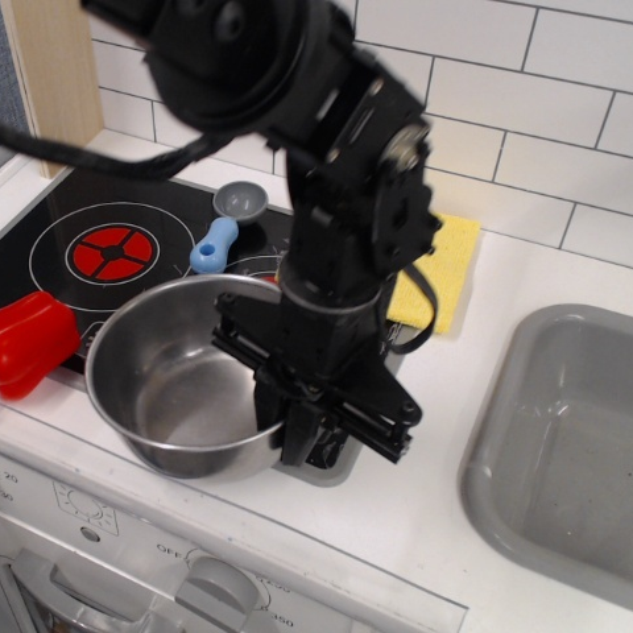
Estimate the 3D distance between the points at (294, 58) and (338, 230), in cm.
10.2
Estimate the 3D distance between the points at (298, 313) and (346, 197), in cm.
5.2
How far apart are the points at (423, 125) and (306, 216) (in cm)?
5.5
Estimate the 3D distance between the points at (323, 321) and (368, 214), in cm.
4.8
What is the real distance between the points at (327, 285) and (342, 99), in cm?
8.6
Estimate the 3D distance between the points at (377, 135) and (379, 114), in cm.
0.7
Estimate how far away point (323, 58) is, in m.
0.19
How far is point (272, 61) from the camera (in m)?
0.18
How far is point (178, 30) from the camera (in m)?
0.17
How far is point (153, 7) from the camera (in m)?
0.16
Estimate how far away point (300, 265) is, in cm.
30.7
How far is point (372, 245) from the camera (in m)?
0.28
